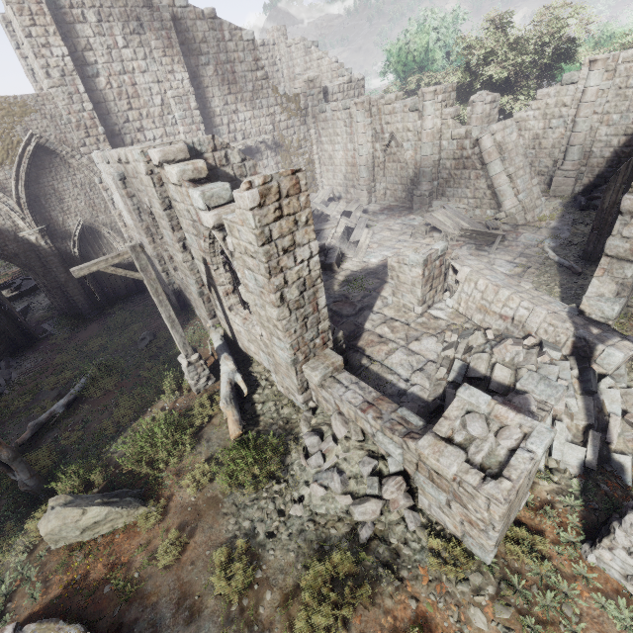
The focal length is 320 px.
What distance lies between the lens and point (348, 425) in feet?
23.3

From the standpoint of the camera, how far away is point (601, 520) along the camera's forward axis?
207 inches

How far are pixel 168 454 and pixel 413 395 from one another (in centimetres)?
635

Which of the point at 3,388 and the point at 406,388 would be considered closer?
the point at 406,388

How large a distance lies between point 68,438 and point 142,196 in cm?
848

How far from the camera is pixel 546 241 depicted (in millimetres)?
13289

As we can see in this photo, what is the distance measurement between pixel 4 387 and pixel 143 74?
52.0 ft

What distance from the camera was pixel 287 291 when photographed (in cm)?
655

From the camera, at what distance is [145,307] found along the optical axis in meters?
16.8

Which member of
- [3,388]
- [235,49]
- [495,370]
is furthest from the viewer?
[235,49]

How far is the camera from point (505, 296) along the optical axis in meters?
8.62

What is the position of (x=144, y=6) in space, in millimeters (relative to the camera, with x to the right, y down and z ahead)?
(-8150, -14726, 15031)

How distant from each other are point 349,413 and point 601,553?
4382mm

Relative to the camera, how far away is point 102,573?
239 inches

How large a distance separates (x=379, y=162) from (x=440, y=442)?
19420 mm

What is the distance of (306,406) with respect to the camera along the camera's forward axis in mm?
8289

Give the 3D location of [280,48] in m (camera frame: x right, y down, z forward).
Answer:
(-3.22, -23.88, 28.25)

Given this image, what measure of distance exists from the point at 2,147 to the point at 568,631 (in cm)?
2207

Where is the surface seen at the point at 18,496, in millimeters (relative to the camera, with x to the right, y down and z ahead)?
(-7611, 4582, 8078)

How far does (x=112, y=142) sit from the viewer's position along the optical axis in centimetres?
1606

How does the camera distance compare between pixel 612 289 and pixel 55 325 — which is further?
pixel 55 325

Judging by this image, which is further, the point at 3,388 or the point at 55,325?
the point at 55,325

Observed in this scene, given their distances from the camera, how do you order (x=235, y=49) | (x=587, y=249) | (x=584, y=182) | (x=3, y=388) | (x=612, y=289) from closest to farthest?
(x=612, y=289) < (x=587, y=249) < (x=3, y=388) < (x=584, y=182) < (x=235, y=49)
